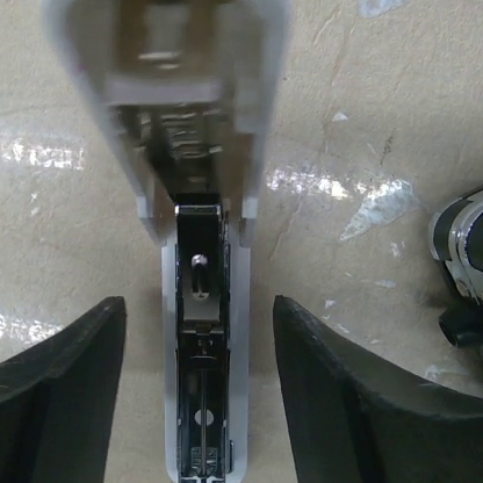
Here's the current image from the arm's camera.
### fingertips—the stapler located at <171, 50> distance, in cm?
The gap is 10 centimetres.

